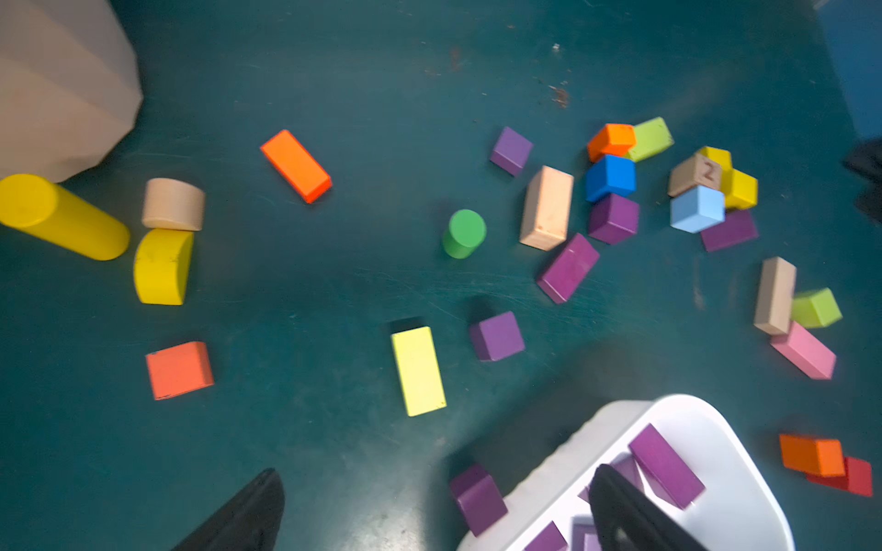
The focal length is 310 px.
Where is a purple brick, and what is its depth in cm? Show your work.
Position in the image: (672, 479)
Edges: (648, 482), (679, 456)
Size in pixels = √((679 − 648)² + (482 − 456)²) = 40 px
Physical size ≈ 3.4 cm
Distance from the camera = focal length × physical size / size in pixels = 310 × 3.4 / 40 = 26.4 cm
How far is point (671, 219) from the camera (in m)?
0.32
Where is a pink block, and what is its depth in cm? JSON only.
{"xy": [797, 345], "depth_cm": 31.5}
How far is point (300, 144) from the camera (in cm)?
25.8
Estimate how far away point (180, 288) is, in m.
0.22
